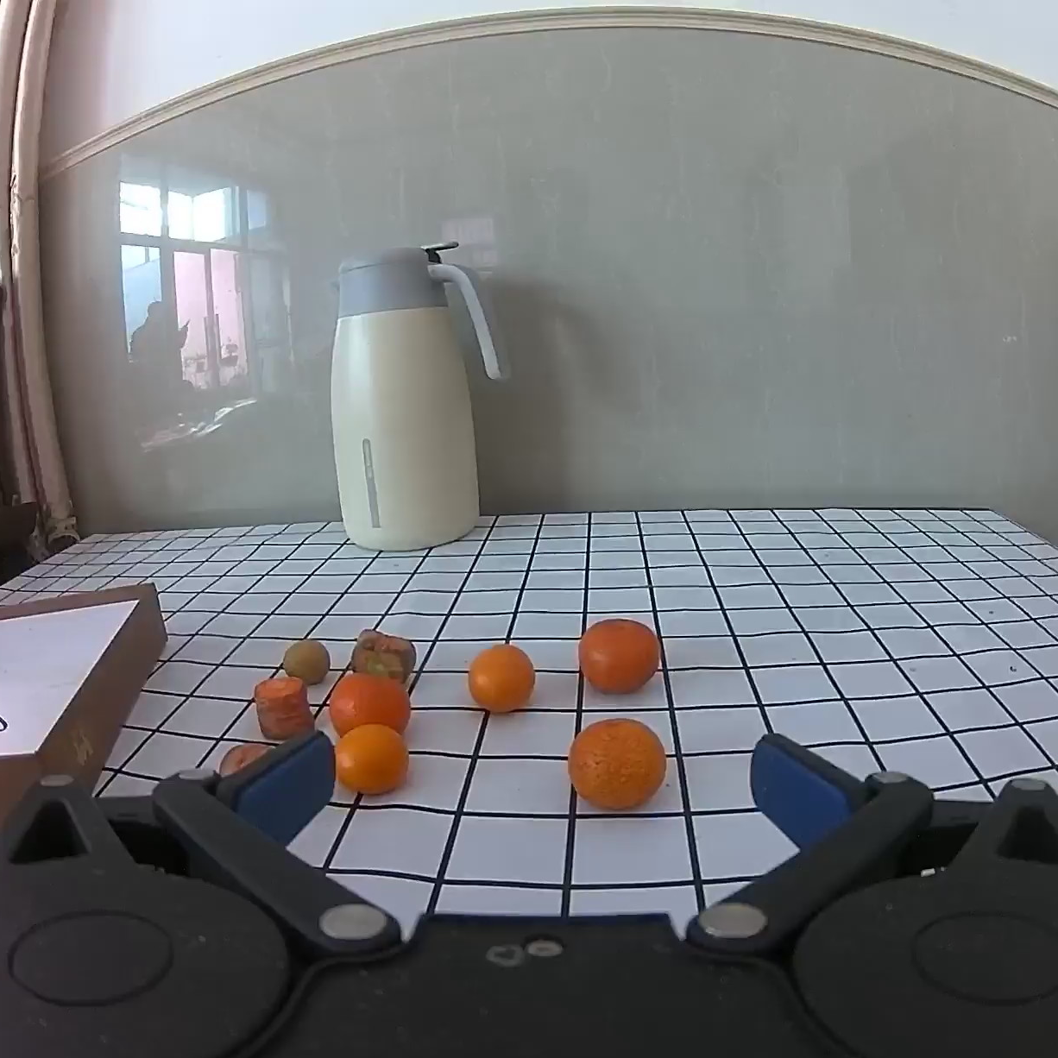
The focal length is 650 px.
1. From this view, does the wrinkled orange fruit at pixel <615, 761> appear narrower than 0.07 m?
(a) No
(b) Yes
b
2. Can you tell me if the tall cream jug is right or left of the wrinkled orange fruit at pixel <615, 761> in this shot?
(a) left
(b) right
a
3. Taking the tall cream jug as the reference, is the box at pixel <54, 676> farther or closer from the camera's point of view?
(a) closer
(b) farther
a
